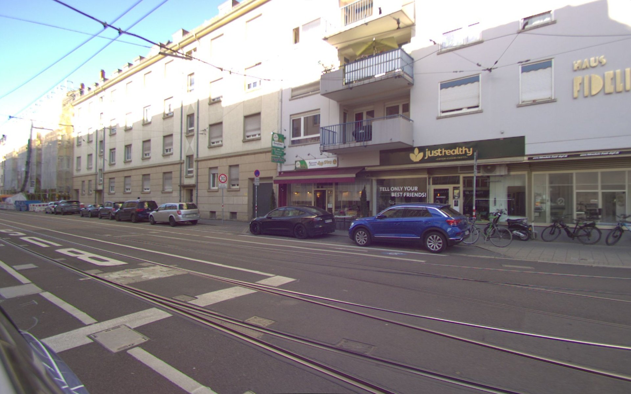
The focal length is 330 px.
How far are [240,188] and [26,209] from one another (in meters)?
41.5

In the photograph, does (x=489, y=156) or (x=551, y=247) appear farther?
(x=489, y=156)

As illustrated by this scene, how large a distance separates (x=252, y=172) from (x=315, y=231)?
379 inches

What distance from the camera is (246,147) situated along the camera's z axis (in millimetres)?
22252

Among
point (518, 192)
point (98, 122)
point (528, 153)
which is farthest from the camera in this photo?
point (98, 122)

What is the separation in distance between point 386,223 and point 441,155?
4.87m

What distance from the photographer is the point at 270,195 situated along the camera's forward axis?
21333 millimetres

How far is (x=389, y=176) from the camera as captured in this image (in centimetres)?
1639

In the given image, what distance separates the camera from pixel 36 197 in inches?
2008

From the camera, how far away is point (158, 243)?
38.6 feet

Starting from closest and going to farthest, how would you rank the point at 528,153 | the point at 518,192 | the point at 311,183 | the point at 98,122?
1. the point at 528,153
2. the point at 518,192
3. the point at 311,183
4. the point at 98,122

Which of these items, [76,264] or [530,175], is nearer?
[76,264]

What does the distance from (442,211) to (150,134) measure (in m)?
29.2

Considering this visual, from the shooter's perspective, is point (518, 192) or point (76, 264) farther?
point (518, 192)

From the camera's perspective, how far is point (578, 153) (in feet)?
36.9

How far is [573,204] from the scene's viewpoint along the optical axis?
12500 mm

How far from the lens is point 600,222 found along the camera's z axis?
11533mm

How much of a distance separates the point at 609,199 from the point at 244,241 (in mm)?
13517

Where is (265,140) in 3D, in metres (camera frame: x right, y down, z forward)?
(-2.93, -3.48, 21.14)

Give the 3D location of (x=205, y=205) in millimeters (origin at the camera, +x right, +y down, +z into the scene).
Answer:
(-8066, 697, 25175)

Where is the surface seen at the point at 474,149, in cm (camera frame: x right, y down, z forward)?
(664, -185, 1330)

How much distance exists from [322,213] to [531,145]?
835 centimetres

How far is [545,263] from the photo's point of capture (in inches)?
321
